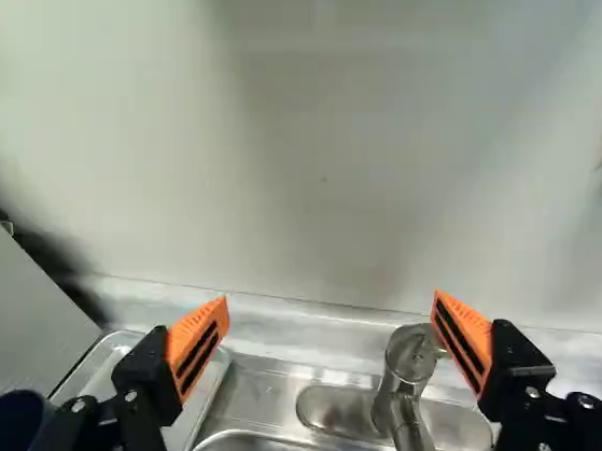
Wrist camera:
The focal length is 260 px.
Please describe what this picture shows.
The picture shows two orange and black gripper fingers in front of a pale wall, above a metallic sink area with a faucet.

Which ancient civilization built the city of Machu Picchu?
The Inca civilization

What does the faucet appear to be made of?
Shiny, silver-coloured metal

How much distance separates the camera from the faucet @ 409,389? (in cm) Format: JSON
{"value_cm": 23.2}

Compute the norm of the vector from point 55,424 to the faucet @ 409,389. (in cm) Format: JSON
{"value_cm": 25.4}

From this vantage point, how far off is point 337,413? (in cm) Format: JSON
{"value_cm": 33.8}

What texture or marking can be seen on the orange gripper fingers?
The orange fingers have ridged edges and dark stripes along their faces.

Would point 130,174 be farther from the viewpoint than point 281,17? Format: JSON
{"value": true}

